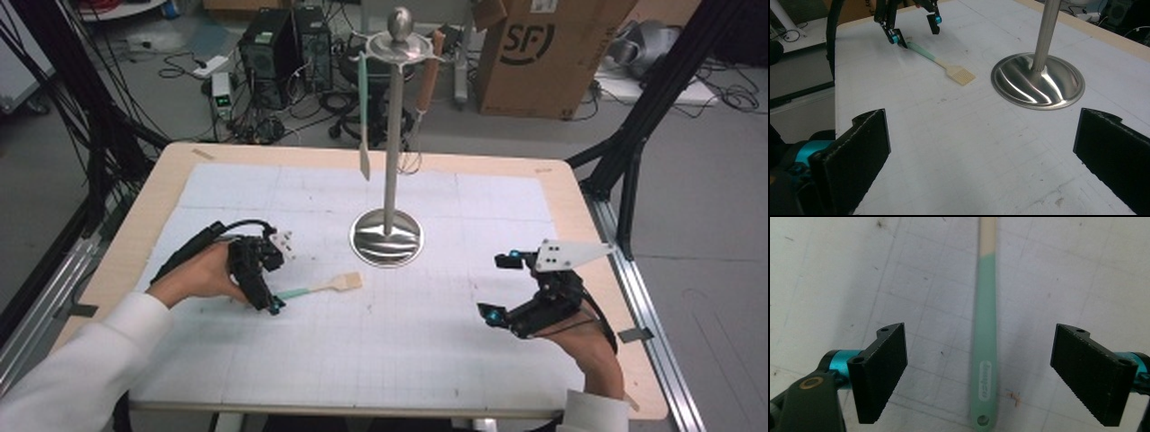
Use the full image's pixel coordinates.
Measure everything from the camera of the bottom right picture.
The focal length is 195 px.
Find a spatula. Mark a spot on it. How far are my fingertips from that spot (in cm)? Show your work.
Where the fingertips would meet: pixel (976, 337), depth ≈ 11.4 cm
Spatula: pixel (985, 341), depth ≈ 11.9 cm
Forward = object depth − fingertip depth = 11.9 − 11.4 = 0.5 cm
Right of the fingertips ≈ 0.6 cm
Down from the fingertips ≈ 0.3 cm
Straight-line distance = √(forward² + right² + down²) = √(0.5² + 0.6² + 0.3²) = 0.8 cm
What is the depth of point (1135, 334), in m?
0.122
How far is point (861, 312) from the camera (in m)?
0.122
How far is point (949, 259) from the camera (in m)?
0.120
